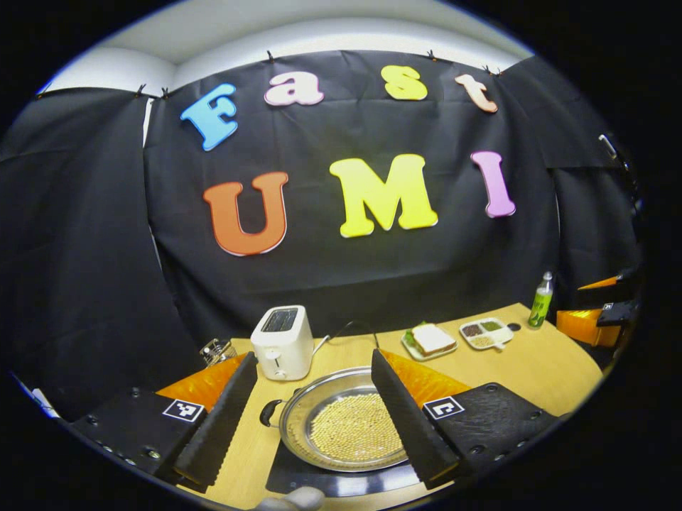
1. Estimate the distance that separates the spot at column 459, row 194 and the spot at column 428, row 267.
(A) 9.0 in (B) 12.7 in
(B) 12.7 in
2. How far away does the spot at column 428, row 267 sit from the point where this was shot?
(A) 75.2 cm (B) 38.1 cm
(A) 75.2 cm
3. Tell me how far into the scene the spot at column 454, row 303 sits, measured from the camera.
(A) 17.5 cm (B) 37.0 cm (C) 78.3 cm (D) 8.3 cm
(C) 78.3 cm
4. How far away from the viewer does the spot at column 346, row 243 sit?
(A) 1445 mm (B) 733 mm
(B) 733 mm
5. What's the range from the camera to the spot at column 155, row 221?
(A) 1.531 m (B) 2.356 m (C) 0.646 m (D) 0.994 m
(C) 0.646 m
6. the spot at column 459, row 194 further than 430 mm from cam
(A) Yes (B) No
(A) Yes
